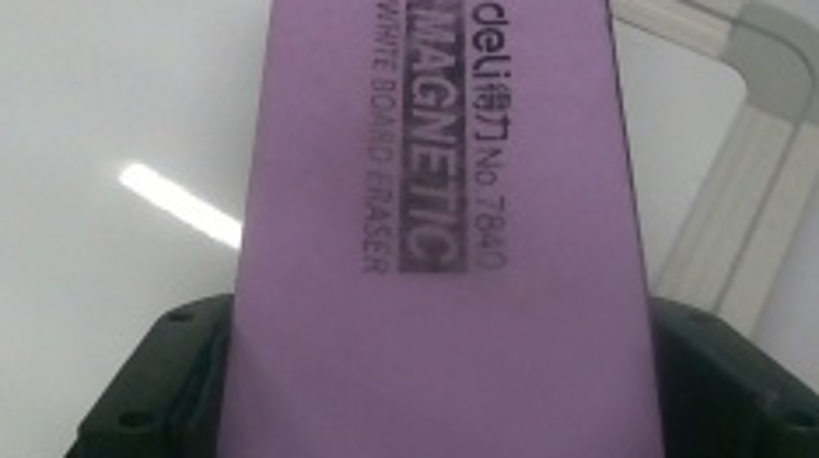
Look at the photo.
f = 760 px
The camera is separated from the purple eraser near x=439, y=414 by 83 millimeters.
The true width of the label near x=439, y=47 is 17 millimeters.
